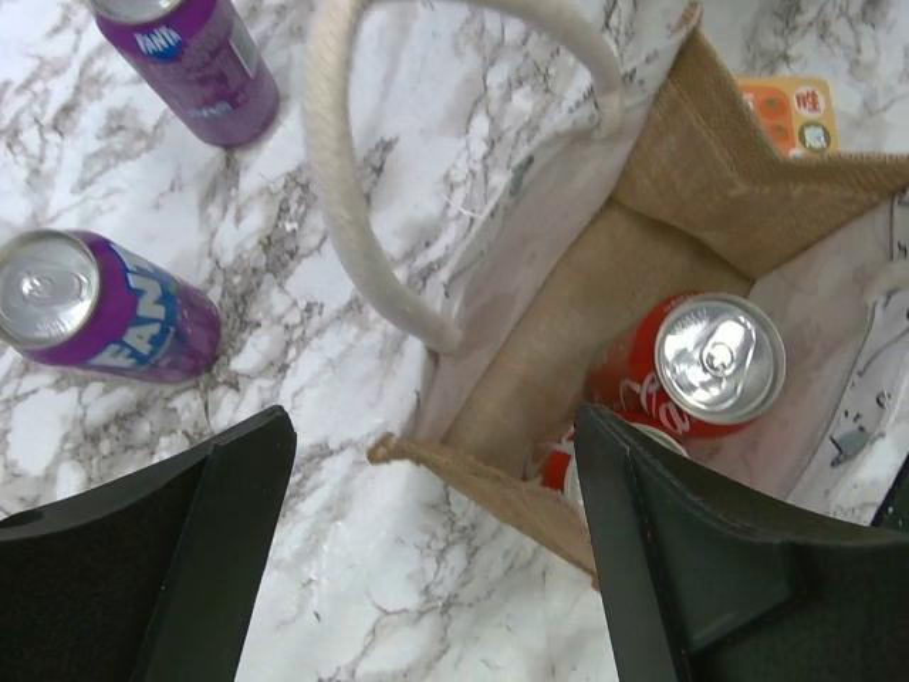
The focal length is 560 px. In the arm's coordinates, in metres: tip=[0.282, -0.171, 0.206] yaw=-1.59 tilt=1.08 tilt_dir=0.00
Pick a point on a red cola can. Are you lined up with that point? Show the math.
Red cola can: pixel (699, 365)
Spot straight below the gripper: (458, 442)
Gap right in the image ≈ 0.104 m
Gap up in the image ≈ 0.026 m
Image right, in the arm's axes = (cos(yaw), sin(yaw)) = (cos(-1.59), sin(-1.59)) = (-0.019, -1.000)
Image up, in the arm's axes = (-sin(yaw), cos(yaw)) = (1.000, -0.019)
Move = gap right × image right + gap up × image up = 0.104 × (-0.019, -1.000) + 0.026 × (1.000, -0.019) = (0.024, -0.104) m
New position = tip + move = (0.282, -0.171) + (0.024, -0.104) = (0.306, -0.275) m
Length of the move = √(0.024² + (-0.104)²) = 0.107 m
Lined up (within 0.02 m)? 0.107 ≥ 0.02, so no
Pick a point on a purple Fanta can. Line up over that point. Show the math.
Purple Fanta can: pixel (87, 304)
Spot straight below the gripper: (458, 442)
Gap right in the image ≈ -0.157 m
Gap up in the image ≈ 0.057 m
Image right, in the arm's axes = (cos(yaw), sin(yaw)) = (cos(-1.59), sin(-1.59)) = (-0.019, -1.000)
Image up, in the arm's axes = (-sin(yaw), cos(yaw)) = (1.000, -0.019)
Move = gap right × image right + gap up × image up = -0.157 × (-0.019, -1.000) + 0.057 × (1.000, -0.019) = (0.060, 0.156) m
New position = tip + move = (0.282, -0.171) + (0.060, 0.156) = (0.342, -0.015) m
Length of the move = √(0.060² + 0.156²) = 0.167 m
Lined up already (within 0.02 m)? 0.167 ≥ 0.02, so no
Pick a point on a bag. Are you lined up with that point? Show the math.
Bag: pixel (554, 269)
Spot straight below the gripper: (458, 442)
Gap right in the image ≈ 0.062 m
Gap up in the image ≈ 0.108 m
Image right, in the arm's axes = (cos(yaw), sin(yaw)) = (cos(-1.59), sin(-1.59)) = (-0.019, -1.000)
Image up, in the arm's axes = (-sin(yaw), cos(yaw)) = (1.000, -0.019)
Move = gap right × image right + gap up × image up = 0.062 × (-0.019, -1.000) + 0.108 × (1.000, -0.019) = (0.107, -0.064) m
New position = tip + move = (0.282, -0.171) + (0.107, -0.064) = (0.389, -0.235) m
Length of the move = √(0.107² + (-0.064)²) = 0.125 m
Lined up (within 0.02 m)? 0.125 ≥ 0.02, so no
